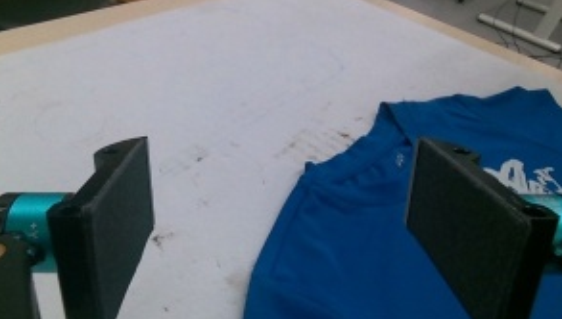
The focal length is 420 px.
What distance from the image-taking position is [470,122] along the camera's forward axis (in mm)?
396

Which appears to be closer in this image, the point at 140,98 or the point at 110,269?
the point at 110,269

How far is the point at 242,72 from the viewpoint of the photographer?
40.9cm

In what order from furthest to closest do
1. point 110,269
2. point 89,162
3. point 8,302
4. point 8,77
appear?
1. point 8,77
2. point 89,162
3. point 110,269
4. point 8,302

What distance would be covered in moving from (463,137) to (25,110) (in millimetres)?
361

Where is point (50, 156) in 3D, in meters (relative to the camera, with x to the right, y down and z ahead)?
(-0.155, -0.002, 0.266)

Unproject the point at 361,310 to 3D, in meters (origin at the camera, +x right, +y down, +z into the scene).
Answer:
(0.042, 0.079, 0.223)

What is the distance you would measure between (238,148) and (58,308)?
165 mm

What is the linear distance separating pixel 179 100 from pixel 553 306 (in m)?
0.294

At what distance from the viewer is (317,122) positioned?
36.4 centimetres

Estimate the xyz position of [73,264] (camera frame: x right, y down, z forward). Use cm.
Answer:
(-3.8, 1.9, 7.2)

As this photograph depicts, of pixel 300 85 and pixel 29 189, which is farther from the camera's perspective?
pixel 300 85

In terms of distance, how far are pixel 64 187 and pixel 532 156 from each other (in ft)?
1.226

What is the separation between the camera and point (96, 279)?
7.4 cm

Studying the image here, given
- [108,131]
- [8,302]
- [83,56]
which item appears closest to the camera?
[8,302]

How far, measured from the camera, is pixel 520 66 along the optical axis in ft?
1.776

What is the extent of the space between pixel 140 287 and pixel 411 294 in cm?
14.7

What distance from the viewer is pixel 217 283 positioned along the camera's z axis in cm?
22.1

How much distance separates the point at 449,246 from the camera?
94 millimetres

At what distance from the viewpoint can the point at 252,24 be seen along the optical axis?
0.512 meters

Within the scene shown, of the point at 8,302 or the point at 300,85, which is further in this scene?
the point at 300,85

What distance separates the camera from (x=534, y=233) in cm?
7.2

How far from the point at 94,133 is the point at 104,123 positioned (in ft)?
0.043
